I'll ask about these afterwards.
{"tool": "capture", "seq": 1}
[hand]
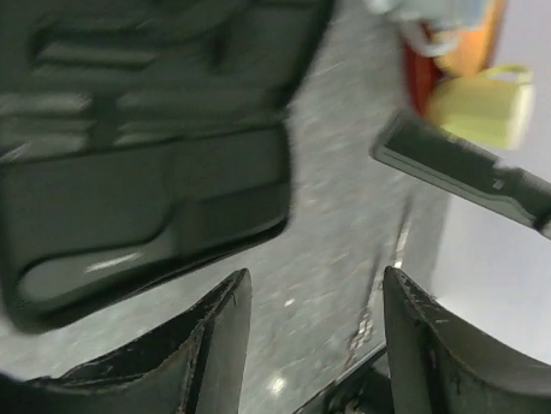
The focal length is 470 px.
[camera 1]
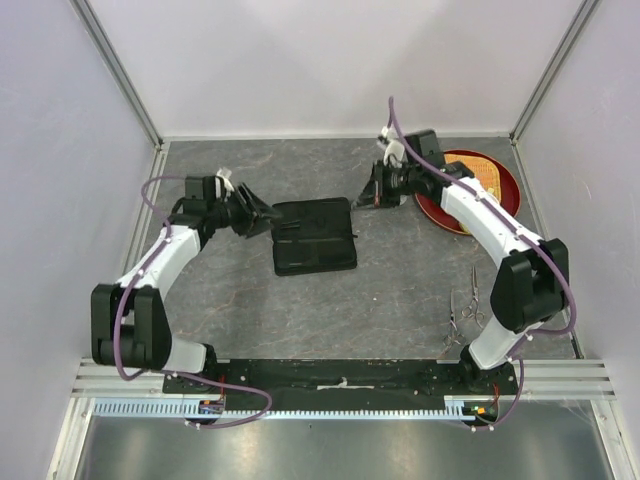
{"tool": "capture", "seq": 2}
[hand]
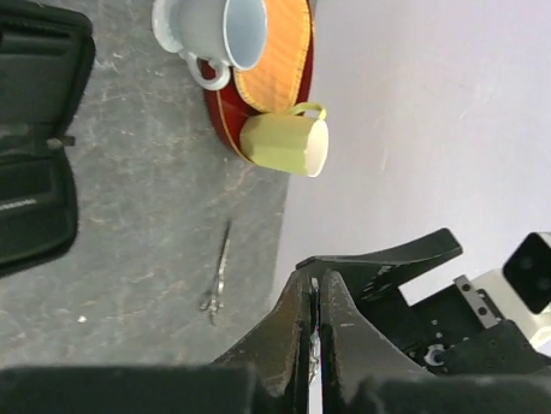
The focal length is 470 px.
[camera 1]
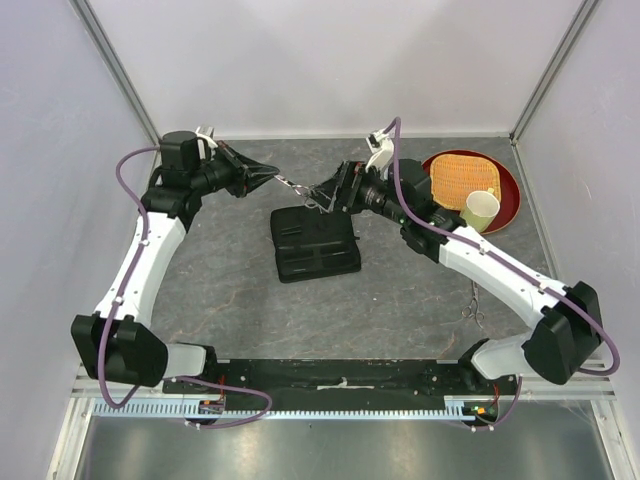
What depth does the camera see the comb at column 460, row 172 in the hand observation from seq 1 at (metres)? 0.256
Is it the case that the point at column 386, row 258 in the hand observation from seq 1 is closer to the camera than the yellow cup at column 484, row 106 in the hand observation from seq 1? nope
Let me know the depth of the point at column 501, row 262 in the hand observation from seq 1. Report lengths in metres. 0.805
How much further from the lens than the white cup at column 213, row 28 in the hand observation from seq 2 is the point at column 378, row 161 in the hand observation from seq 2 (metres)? 0.395
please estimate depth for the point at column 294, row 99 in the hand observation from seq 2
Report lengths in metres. 0.774
